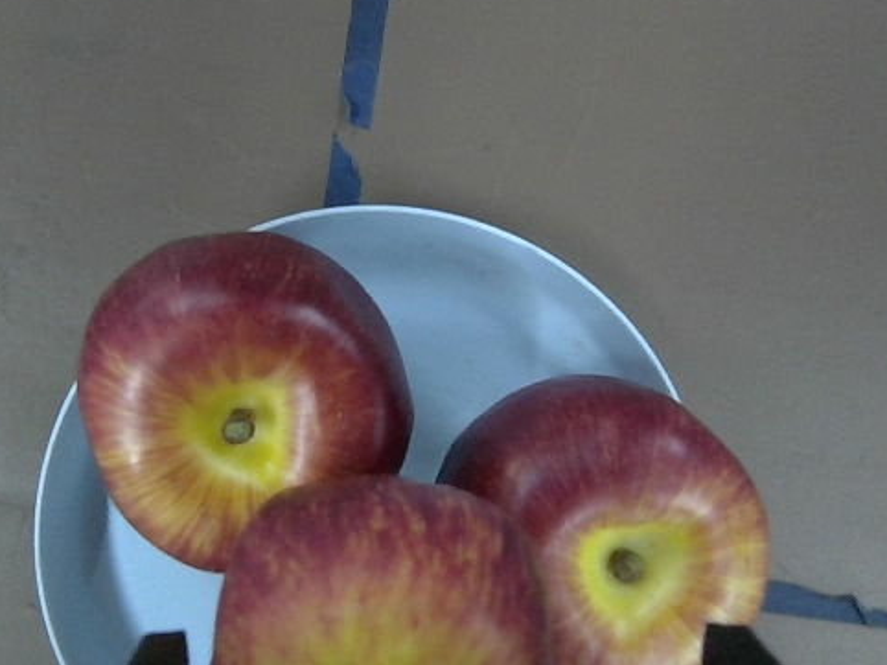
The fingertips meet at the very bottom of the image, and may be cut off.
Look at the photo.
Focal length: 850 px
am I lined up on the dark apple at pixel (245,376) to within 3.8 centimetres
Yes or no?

no

